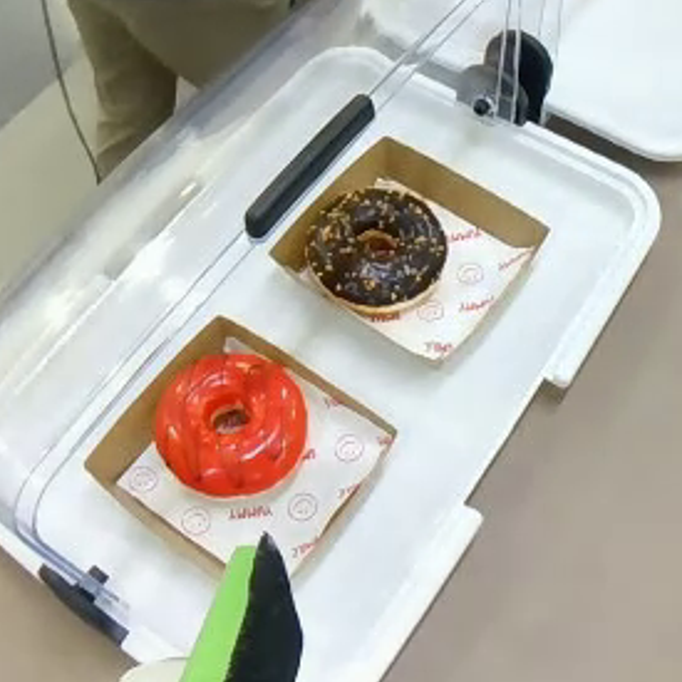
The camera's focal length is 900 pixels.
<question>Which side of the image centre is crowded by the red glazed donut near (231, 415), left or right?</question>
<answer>left</answer>
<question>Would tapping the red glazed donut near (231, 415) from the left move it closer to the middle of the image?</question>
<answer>yes</answer>
